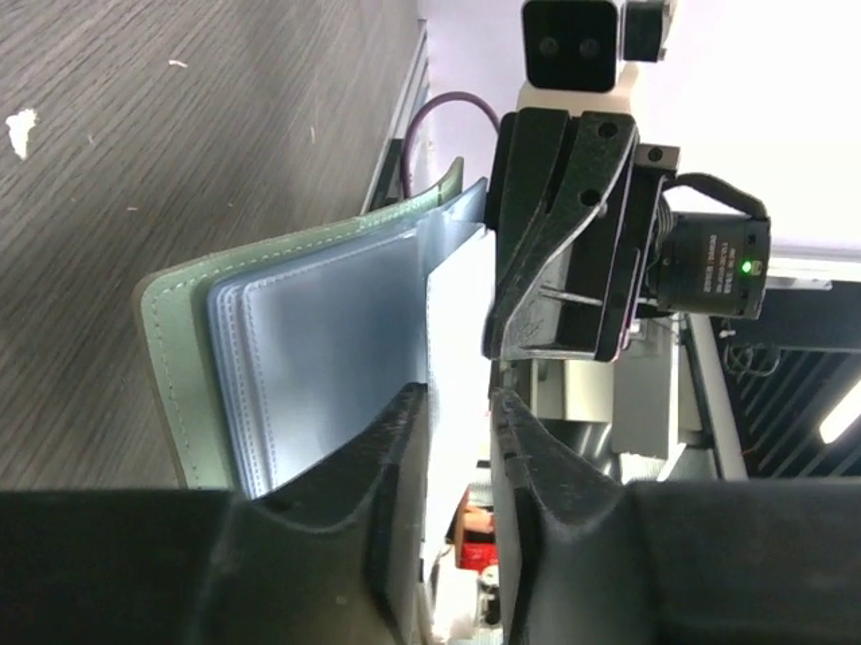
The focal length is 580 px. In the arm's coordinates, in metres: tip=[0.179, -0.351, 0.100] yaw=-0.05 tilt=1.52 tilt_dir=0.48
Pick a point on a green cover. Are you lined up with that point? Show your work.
Green cover: at (171, 292)
Going straight down, the gripper lands at: (340, 392)
Offset right in the image ≈ -0.037 m
Offset up in the image ≈ 0.037 m
Image right, in the arm's axes = (cos(yaw), sin(yaw)) = (cos(-0.05), sin(-0.05)) = (0.999, -0.050)
Image up, in the arm's axes = (-sin(yaw), cos(yaw)) = (0.050, 0.999)
Move = offset right × image right + offset up × image up = -0.037 × (0.999, -0.050) + 0.037 × (0.050, 0.999) = (-0.035, 0.039) m
Goal = tip + move = (0.179, -0.351) + (-0.035, 0.039) = (0.144, -0.312) m
Length of the move = √((-0.035)² + 0.039²) = 0.052 m
Lined up (within 0.02 m)? 0.052 ≥ 0.02, so no
